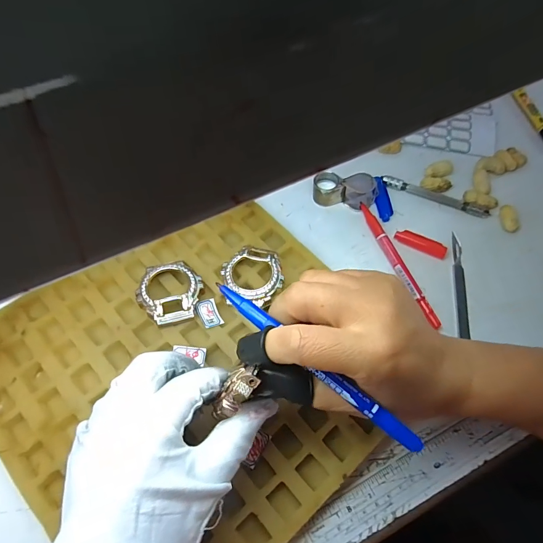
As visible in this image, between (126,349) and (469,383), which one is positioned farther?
(126,349)

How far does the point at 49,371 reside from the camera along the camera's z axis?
0.255m

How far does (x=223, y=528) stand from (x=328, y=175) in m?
0.292

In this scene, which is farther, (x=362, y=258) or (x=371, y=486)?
(x=362, y=258)

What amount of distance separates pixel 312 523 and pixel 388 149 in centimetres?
34.1

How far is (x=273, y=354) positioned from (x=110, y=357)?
153 millimetres

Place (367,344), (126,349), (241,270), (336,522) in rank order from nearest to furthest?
(367,344) → (336,522) → (126,349) → (241,270)

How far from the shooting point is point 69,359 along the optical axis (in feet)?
0.852

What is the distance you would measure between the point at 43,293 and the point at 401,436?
0.277m

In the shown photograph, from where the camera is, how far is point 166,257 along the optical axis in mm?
306

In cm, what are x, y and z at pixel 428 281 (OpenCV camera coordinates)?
(13.8, 1.0, 31.0)

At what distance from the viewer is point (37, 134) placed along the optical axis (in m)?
0.435

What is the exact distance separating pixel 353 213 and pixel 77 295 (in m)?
0.249

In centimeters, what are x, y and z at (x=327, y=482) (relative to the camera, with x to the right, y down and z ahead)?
(3.7, 13.8, 21.8)

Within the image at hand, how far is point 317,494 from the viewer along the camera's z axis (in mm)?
215

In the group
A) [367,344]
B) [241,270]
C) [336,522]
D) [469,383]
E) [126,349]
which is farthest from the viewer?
[241,270]

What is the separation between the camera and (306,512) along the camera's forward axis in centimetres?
20.9

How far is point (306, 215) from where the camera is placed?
13.55 inches

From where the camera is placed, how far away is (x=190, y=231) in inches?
12.55

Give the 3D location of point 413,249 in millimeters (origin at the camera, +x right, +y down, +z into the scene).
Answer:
(128, -18, 321)

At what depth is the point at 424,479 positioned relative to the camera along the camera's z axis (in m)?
0.230

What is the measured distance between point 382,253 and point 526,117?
24.8 centimetres

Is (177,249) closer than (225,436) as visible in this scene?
No
